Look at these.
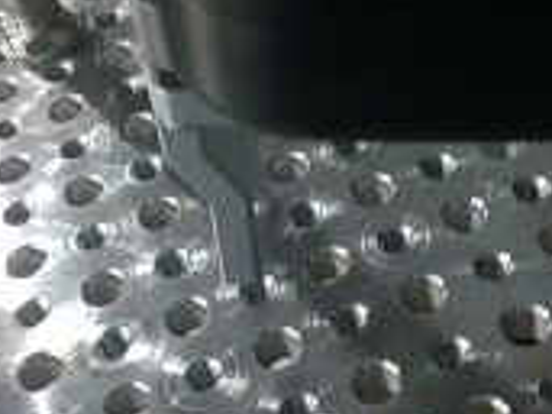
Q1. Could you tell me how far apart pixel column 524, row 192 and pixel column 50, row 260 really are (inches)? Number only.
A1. 3.8

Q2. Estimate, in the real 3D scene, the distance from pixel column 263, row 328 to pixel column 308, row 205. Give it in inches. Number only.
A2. 1.2

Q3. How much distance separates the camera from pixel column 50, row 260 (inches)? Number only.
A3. 8.1

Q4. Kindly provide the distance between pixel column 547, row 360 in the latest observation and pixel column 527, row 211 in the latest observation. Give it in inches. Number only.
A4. 1.3

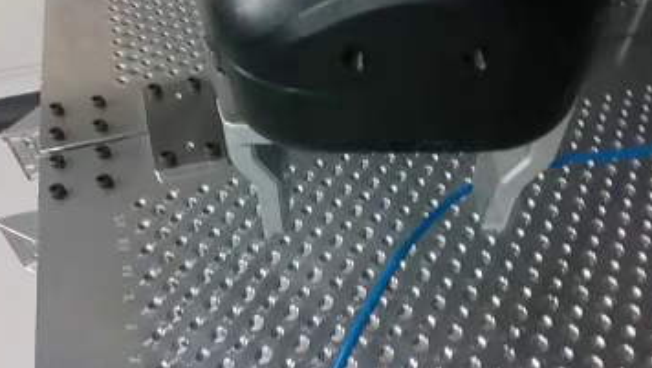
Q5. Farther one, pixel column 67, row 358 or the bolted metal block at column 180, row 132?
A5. bolted metal block at column 180, row 132

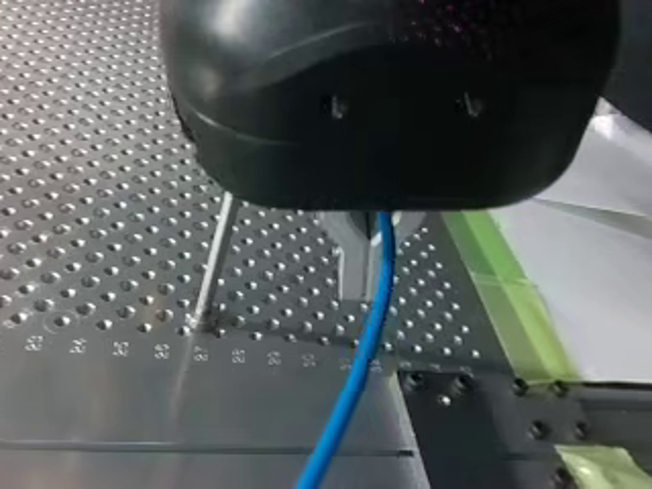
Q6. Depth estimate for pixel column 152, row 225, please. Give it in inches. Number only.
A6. 15.1

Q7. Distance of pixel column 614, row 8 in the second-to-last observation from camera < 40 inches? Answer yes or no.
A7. Yes.

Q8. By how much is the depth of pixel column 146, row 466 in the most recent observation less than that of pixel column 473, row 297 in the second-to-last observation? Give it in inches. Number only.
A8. 2.0

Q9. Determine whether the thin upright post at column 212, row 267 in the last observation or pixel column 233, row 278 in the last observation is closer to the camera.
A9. thin upright post at column 212, row 267 in the last observation

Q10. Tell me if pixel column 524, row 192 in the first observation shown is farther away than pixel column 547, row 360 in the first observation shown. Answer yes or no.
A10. Yes.

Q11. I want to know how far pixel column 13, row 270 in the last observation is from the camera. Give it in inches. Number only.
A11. 12.9

